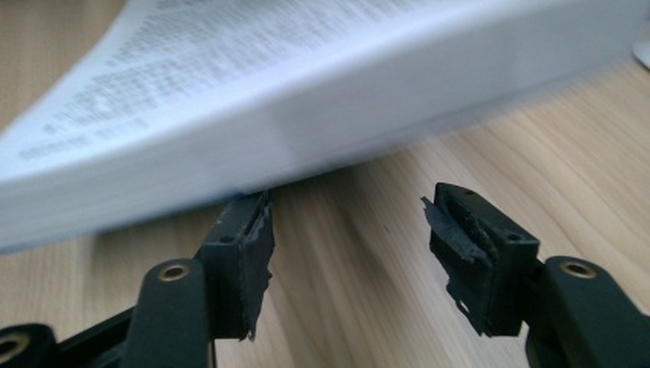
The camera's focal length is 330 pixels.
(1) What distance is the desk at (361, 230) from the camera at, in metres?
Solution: 0.13 m
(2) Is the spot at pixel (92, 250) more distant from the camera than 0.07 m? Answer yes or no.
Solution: yes
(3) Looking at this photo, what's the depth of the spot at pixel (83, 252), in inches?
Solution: 5 in
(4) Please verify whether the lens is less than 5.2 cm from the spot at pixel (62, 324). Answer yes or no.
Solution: no
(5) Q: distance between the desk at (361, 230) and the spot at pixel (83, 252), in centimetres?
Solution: 11 cm
